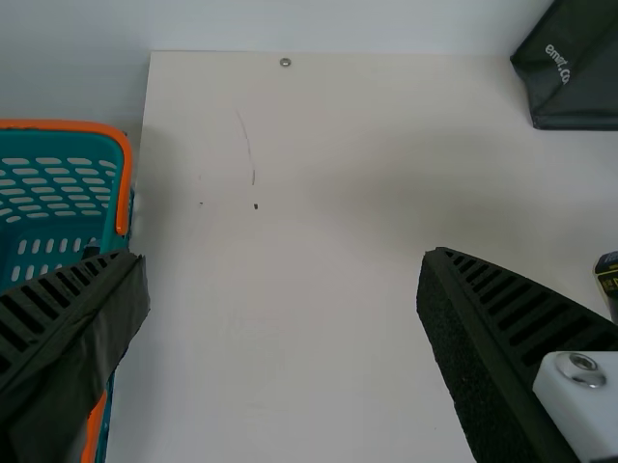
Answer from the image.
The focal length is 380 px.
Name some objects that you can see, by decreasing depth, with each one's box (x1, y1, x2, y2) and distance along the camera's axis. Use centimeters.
teal plastic basket: [0, 128, 127, 292]; 45.9 cm
black fabric bag: [511, 0, 618, 130]; 42.3 cm

